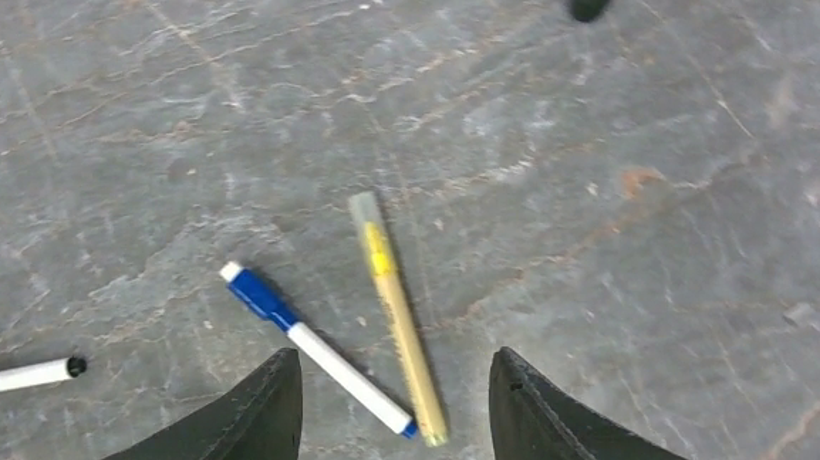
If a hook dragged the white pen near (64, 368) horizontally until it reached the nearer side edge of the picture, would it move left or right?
left
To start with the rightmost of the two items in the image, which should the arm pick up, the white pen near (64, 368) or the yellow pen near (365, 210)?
the yellow pen
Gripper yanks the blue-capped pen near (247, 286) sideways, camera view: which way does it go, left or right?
right
